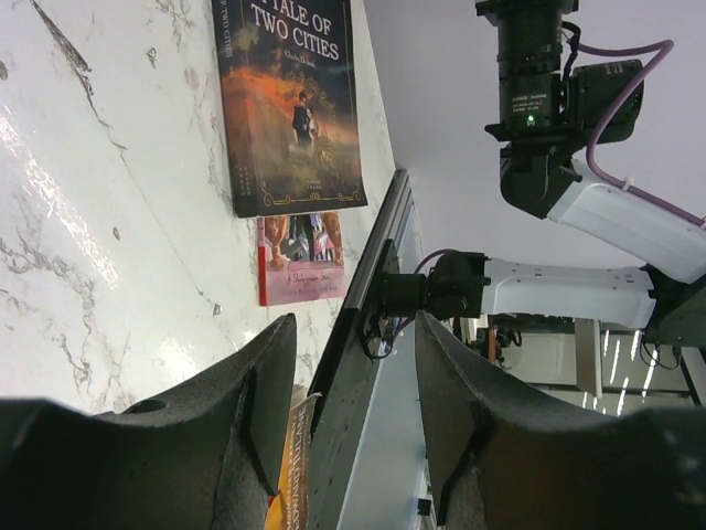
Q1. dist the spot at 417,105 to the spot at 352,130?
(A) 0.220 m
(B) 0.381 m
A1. B

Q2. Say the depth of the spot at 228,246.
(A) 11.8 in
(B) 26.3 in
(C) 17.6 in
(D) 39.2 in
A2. A

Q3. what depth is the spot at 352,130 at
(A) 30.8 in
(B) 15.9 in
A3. B

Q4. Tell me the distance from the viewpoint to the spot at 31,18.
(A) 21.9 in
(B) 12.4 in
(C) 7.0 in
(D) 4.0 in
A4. C

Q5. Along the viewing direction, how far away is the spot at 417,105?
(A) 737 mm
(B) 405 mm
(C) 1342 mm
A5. A

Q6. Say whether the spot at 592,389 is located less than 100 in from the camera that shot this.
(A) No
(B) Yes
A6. B

